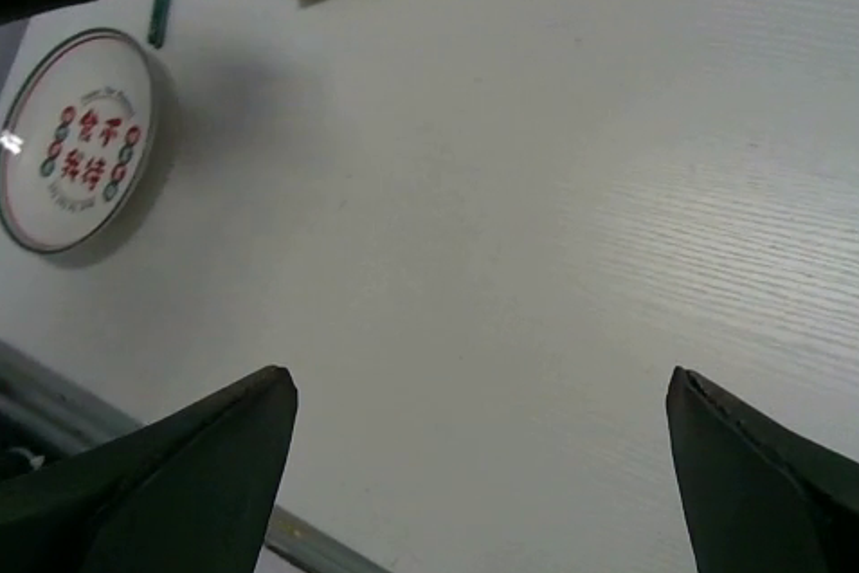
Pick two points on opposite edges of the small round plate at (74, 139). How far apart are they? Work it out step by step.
True size ≈ 20.1 cm
Edges: (35, 251), (115, 31)
Apparent size = √((115 − 35)² + (251 − 31)²) = 234 px
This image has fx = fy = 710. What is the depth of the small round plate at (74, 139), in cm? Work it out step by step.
Depth = focal length × true size ÷ apparent size = 710 × 20.1 ÷ 234 = 61.0 cm
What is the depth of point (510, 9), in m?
0.453
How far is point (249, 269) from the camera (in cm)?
50.7
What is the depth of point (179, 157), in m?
0.558
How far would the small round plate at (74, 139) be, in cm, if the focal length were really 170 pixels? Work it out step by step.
Depth = focal length × true size ÷ apparent size = 170 × 20.1 ÷ 234 = 14.6 cm
